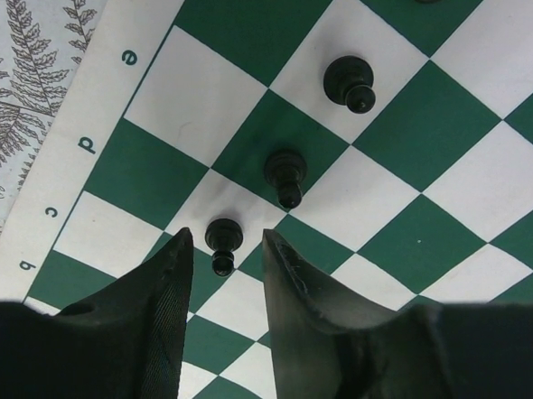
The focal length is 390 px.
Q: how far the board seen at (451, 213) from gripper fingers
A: 9.0 cm
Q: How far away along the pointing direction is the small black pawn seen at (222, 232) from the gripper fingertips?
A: 0.6 cm
